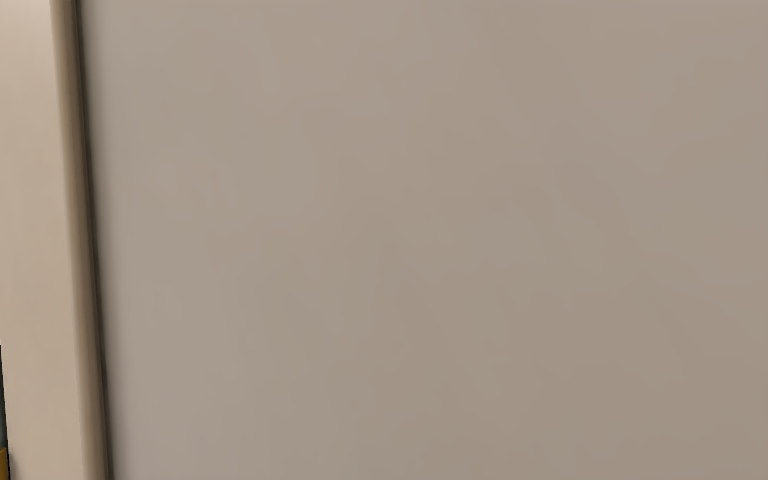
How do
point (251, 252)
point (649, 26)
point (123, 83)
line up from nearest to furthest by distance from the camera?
point (649, 26), point (251, 252), point (123, 83)

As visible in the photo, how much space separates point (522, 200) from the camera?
0.168 m

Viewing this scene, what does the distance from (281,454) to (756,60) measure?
0.661 feet

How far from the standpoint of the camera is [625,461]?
15.8 centimetres

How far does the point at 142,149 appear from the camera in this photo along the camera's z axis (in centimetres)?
24.9

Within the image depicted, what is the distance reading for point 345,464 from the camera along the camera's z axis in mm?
205

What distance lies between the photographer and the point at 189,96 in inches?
9.16

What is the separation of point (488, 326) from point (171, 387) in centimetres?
15.2

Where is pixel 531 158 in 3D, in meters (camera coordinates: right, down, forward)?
(0.044, -0.024, 0.166)

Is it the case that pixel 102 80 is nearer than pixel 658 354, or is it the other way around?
pixel 658 354

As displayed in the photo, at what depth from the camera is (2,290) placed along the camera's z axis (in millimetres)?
289

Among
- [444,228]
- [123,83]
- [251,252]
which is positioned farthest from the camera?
[123,83]

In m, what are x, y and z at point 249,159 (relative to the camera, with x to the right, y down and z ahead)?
(-0.053, -0.032, 0.219)

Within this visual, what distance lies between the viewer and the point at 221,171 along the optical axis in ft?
0.743

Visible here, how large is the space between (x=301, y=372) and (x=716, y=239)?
14.5cm

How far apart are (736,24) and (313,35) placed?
0.130m

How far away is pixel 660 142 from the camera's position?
0.489 feet

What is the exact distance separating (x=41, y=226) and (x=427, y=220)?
0.199 metres

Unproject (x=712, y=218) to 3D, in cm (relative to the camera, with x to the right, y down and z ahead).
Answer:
(8.5, -0.6, 14.4)

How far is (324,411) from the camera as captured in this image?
208mm

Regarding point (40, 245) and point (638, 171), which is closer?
point (638, 171)

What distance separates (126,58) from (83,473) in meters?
0.194
